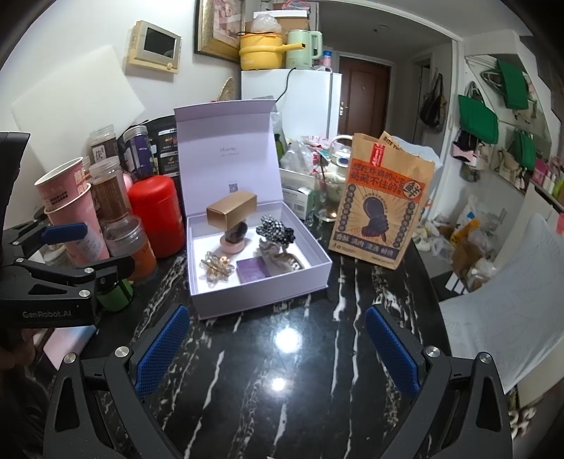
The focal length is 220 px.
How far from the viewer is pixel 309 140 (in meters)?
0.88

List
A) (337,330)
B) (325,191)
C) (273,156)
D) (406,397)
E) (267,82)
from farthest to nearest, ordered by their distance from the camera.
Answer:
1. (267,82)
2. (325,191)
3. (273,156)
4. (337,330)
5. (406,397)

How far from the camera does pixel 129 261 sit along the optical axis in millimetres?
140

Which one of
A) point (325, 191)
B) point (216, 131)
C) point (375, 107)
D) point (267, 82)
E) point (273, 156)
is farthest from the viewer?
point (375, 107)

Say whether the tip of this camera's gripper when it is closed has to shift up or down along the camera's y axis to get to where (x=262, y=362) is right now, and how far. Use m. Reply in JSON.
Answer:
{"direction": "down", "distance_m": 0.127}

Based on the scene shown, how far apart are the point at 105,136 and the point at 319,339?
20.69 inches

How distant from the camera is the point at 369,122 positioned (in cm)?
320.3

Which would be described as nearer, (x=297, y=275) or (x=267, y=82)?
(x=297, y=275)

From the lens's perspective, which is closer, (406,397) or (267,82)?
(406,397)

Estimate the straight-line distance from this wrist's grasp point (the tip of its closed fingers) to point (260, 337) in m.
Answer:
0.19

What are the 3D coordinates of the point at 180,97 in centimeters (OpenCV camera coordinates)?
(-35.8, -52.8, 61.2)

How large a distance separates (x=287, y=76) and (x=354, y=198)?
871 mm

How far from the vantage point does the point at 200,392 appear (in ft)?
0.71

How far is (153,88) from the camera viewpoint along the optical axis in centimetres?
46.3

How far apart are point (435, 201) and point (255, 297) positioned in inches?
82.44

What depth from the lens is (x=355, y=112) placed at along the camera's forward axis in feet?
10.39

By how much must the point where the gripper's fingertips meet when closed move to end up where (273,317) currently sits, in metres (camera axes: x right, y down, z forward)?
(-0.008, 0.081, 0.191)

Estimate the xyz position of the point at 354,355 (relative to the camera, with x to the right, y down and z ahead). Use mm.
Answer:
(108, 163, 265)

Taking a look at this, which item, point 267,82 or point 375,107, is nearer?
point 267,82

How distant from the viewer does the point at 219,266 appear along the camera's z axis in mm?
373

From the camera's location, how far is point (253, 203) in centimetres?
42.2

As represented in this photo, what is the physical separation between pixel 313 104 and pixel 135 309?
109.1cm

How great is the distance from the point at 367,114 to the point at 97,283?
4.13 metres

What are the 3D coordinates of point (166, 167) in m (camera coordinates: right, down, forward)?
(-0.254, -0.167, 0.427)

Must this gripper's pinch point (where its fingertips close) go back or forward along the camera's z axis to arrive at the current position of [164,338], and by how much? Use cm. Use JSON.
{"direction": "back", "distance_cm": 4.8}

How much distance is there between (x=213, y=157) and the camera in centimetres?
43.6

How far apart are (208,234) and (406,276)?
441 mm
